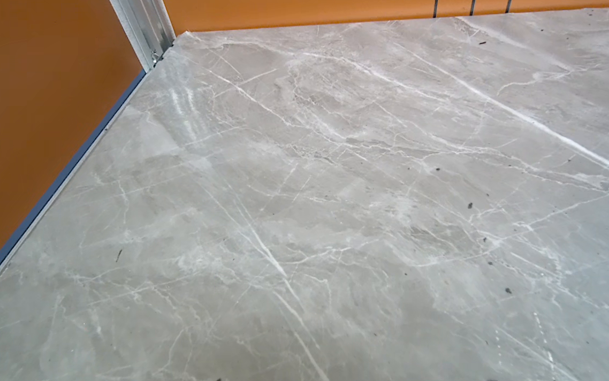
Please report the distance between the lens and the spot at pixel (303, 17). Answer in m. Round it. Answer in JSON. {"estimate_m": 0.42}
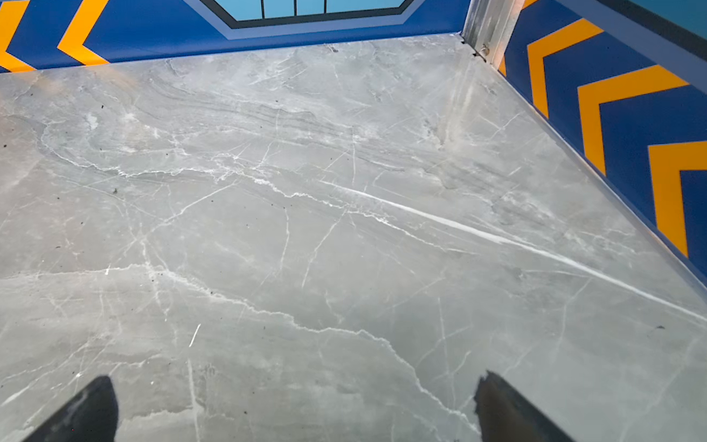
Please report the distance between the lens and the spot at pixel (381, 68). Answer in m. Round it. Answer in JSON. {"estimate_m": 0.37}
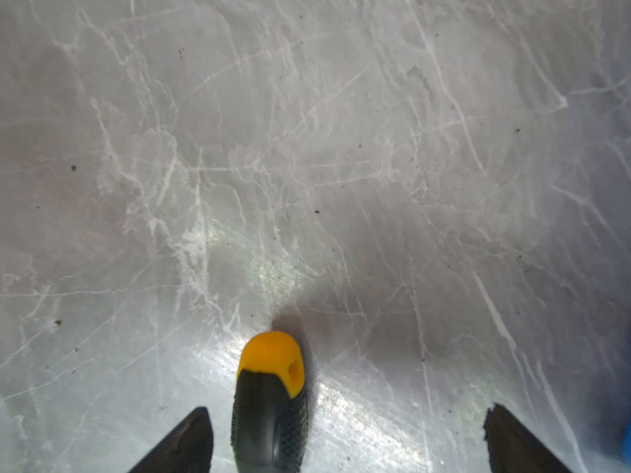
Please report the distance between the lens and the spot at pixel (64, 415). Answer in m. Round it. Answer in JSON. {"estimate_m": 0.15}
